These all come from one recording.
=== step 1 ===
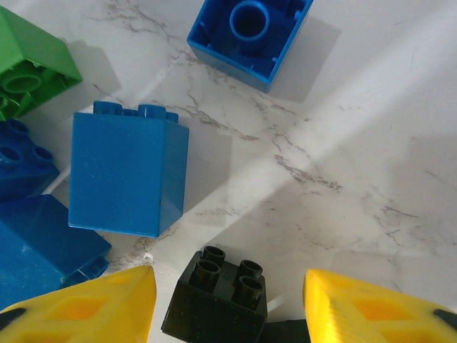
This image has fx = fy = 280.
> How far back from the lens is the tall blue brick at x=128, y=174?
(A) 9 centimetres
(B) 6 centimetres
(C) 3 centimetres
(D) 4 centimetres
A
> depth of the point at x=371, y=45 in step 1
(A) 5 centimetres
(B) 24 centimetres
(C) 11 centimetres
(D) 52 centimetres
C
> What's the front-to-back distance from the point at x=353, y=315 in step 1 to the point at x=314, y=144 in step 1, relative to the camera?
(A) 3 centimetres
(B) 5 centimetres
B
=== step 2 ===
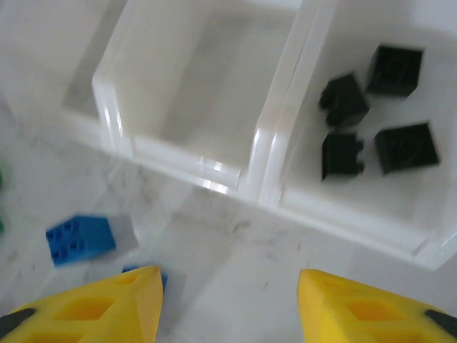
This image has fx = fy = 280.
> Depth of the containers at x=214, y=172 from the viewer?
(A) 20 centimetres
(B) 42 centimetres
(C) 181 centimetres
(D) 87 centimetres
A
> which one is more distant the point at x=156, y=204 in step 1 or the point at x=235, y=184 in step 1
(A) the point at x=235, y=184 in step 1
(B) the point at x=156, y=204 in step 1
A
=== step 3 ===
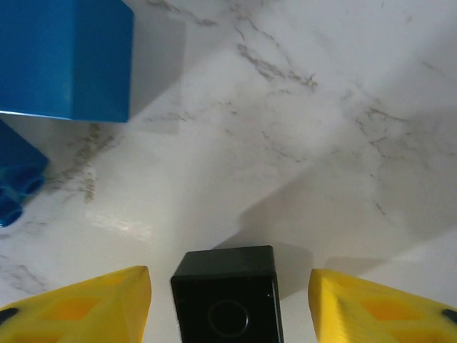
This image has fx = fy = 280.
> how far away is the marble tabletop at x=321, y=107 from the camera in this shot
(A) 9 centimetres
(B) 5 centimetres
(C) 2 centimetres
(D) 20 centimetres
A
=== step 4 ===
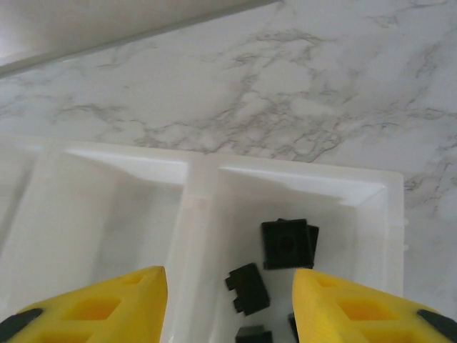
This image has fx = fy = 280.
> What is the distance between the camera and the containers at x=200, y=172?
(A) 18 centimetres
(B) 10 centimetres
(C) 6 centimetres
A
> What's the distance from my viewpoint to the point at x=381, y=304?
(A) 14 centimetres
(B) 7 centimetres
B
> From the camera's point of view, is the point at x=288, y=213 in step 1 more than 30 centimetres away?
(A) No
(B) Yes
A
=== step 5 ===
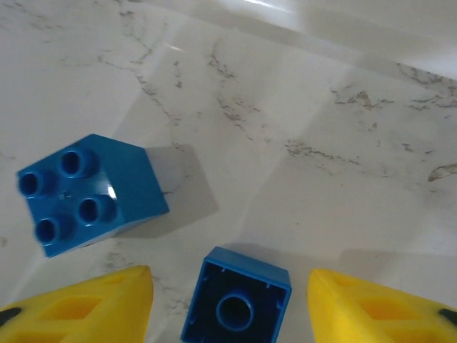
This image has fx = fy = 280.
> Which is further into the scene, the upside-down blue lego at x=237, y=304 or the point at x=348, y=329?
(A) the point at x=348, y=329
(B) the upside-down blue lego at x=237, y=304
B
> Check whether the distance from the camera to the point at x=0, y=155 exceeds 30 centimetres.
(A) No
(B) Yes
A
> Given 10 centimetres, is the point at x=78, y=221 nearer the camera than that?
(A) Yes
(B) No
A
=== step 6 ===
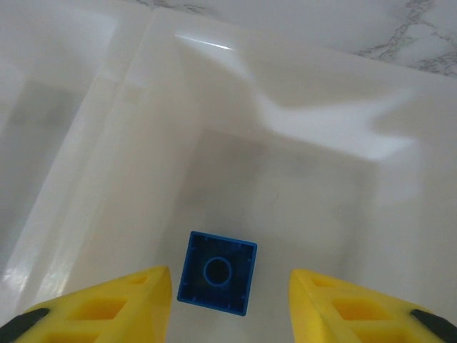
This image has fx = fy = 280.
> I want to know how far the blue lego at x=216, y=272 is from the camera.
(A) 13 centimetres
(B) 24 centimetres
A
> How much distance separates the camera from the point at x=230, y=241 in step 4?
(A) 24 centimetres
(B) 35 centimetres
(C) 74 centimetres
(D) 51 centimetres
A
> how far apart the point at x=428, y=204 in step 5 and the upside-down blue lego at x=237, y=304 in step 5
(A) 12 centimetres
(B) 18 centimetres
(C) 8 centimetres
C
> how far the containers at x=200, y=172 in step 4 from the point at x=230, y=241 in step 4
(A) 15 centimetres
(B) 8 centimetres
B
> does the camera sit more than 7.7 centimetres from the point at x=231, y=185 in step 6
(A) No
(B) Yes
B
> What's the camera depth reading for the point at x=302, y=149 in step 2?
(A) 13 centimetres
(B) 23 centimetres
B
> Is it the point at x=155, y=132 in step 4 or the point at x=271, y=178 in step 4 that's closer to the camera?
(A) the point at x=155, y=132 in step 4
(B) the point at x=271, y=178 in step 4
B
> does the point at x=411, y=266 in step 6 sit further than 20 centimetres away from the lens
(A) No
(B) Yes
A
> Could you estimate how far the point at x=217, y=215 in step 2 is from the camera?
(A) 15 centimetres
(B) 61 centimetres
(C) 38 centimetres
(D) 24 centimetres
D
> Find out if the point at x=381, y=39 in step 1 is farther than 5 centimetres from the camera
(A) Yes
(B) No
A
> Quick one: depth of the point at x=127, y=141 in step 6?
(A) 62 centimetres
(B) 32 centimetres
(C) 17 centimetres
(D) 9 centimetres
D
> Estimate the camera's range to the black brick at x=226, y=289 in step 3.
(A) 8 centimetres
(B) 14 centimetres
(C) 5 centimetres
A
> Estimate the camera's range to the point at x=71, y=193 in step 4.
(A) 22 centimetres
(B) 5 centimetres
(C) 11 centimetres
A
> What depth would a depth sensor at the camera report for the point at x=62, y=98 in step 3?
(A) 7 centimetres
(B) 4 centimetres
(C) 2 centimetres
A
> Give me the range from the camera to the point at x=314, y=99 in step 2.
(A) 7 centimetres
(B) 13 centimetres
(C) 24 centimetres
C
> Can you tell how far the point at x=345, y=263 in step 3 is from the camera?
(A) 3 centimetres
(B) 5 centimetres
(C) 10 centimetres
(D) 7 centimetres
C
